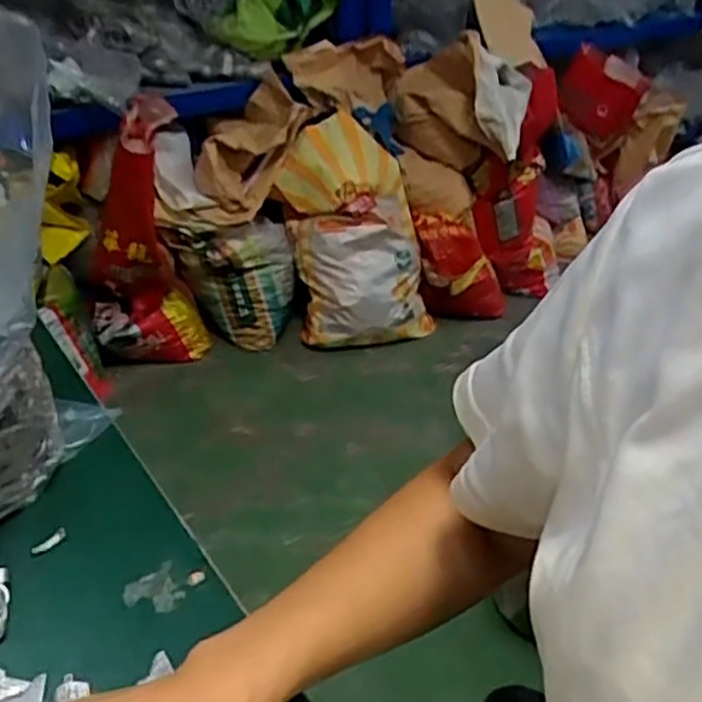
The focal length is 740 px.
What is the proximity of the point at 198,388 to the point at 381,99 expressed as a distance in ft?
2.940

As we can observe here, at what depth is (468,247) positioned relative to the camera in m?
1.952

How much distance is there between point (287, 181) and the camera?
5.860 feet

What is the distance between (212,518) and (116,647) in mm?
1033

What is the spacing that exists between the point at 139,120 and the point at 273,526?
3.074 feet

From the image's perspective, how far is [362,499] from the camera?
148.2cm

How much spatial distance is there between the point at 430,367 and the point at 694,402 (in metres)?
1.596

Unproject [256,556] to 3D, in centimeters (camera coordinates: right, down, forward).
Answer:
(-17.2, 37.3, 134.5)

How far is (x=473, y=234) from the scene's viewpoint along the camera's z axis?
6.623 feet

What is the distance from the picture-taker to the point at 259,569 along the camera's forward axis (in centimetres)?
131.2

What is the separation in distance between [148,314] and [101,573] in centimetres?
141.7

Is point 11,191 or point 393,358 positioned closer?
point 11,191

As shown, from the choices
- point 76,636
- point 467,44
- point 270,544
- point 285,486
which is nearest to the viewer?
point 76,636

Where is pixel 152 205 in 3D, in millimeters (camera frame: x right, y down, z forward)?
(-462, -338, 1726)

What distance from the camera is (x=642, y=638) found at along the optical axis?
233mm

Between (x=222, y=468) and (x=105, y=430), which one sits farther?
(x=222, y=468)

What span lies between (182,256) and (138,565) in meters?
1.441

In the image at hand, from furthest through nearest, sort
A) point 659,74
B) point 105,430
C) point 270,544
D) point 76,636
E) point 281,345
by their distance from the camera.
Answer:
point 659,74, point 281,345, point 270,544, point 105,430, point 76,636

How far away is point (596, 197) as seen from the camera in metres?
2.366

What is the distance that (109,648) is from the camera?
402 mm

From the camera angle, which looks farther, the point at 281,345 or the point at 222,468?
the point at 281,345

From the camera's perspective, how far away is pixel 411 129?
1.888 metres

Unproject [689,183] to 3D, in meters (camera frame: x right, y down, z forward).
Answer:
(0.112, -0.055, 0.246)
